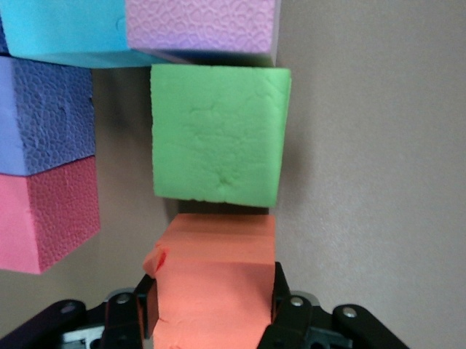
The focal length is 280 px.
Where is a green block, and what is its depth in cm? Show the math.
Location: (220, 115)
Opposite edges: (216, 201), (221, 66)
Size in the image = √((221 − 216)² + (201 − 66)²) = 135 px
Actual size ≈ 6.0 cm
Depth = focal length × actual size ÷ size in the image = 280 × 6.0 ÷ 135 = 12.4 cm
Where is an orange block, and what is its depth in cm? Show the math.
Location: (211, 262)
Opposite edges: (157, 281), (273, 281)
Size in the image = 273 − 157 = 116 px
Actual size ≈ 5.2 cm
Depth = focal length × actual size ÷ size in the image = 280 × 5.2 ÷ 116 = 12.6 cm
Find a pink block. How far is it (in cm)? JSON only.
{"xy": [49, 207], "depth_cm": 16.4}
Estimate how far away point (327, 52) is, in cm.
16.0
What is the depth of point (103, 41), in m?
0.119
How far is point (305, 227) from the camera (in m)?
0.192
